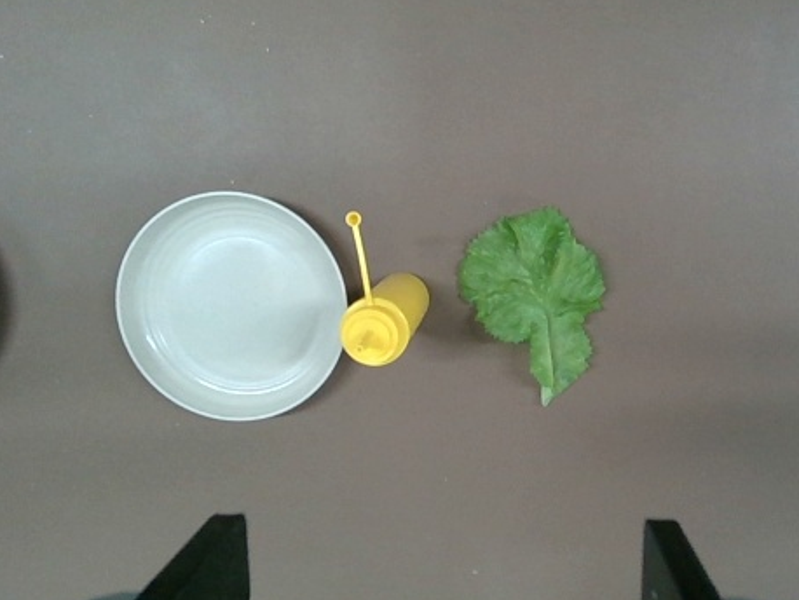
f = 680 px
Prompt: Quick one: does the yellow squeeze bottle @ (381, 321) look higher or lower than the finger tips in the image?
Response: higher

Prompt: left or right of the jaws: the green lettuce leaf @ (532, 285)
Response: right

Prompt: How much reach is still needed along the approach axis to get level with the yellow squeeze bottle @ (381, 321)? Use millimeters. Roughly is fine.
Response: 282 mm

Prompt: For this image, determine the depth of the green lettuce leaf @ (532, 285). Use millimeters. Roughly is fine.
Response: 573 mm

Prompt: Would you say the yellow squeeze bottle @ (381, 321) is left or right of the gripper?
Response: left

